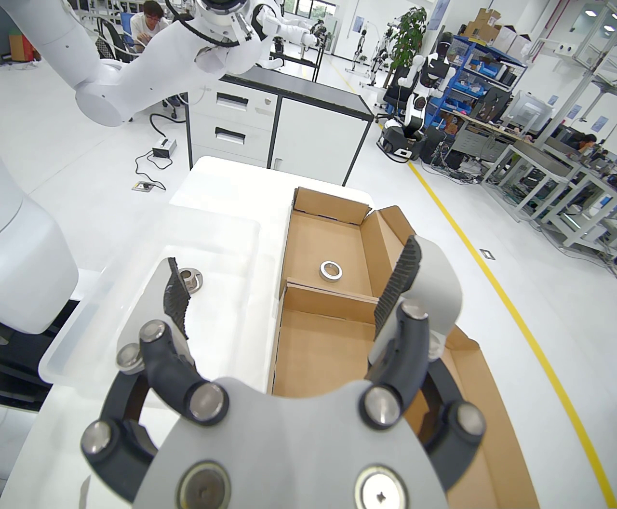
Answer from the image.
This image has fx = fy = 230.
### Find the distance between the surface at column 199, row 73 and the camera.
Looks like 0.367m.

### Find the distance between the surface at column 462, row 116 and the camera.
Looks like 3.530m.

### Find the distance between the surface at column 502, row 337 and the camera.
Looks like 1.483m.

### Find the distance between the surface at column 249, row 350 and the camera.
Looks like 0.367m.

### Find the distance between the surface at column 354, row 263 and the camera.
Looks like 0.562m.

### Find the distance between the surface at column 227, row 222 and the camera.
Looks like 0.456m.

